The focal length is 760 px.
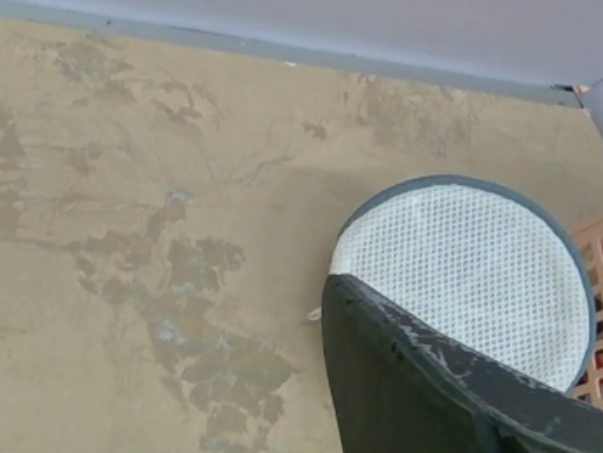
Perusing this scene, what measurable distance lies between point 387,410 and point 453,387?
0.77 inches

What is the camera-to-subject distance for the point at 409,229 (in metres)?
0.503

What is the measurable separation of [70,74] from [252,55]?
0.572ft

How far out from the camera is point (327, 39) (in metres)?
0.692

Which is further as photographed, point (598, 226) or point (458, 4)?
point (458, 4)

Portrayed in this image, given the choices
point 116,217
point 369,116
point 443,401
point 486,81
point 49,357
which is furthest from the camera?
point 486,81

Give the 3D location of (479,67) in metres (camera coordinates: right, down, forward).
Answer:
(0.181, -0.167, 0.820)

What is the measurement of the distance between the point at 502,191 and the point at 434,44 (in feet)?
0.950

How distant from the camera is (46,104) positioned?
0.500 m

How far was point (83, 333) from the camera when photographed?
1.463ft

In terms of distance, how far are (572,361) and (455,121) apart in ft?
1.034

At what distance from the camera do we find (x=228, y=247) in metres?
0.536

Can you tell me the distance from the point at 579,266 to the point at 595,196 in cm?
35.1

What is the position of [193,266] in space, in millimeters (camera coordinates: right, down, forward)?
(-75, 27, 513)

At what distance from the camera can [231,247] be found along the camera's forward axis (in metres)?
0.538

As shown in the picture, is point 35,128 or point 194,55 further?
point 194,55

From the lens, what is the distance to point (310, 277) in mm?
567

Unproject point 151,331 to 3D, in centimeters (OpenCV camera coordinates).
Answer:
(-9.6, 6.6, 47.3)

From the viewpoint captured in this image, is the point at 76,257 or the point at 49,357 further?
the point at 76,257

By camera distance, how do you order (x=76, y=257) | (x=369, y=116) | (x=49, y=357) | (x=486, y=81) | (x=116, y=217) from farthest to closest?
(x=486, y=81) → (x=369, y=116) → (x=116, y=217) → (x=76, y=257) → (x=49, y=357)

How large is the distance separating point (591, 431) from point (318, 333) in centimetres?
46.9

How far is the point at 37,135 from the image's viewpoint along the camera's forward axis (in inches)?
19.12

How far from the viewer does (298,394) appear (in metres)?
0.516
